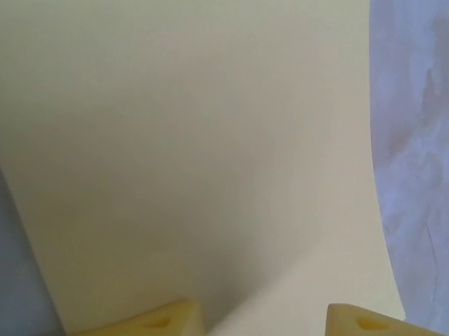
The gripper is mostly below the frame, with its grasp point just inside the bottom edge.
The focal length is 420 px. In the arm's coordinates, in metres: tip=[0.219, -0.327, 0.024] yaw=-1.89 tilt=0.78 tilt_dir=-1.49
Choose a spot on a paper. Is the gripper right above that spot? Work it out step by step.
Paper: at (166, 67)
Where the gripper would land: (233, 304)
Gap right in the picture ≈ -0.016 m
Gap up in the picture ≈ 0.056 m
Picture right, in the arm's axes = (cos(yaw), sin(yaw)) = (cos(-1.89), sin(-1.89)) = (-0.314, -0.949)
Picture up, in the arm's axes = (-sin(yaw), cos(yaw)) = (0.949, -0.314)
Move = gap right × picture right + gap up × picture up = -0.016 × (-0.314, -0.949) + 0.056 × (0.949, -0.314) = (0.058, -0.002) m
New position = tip + move = (0.219, -0.327) + (0.058, -0.002) = (0.277, -0.329) m
Length of the move = √(0.058² + (-0.002)²) = 0.058 m
Lined up (within 0.02 m)? 0.058 ≥ 0.02, so no
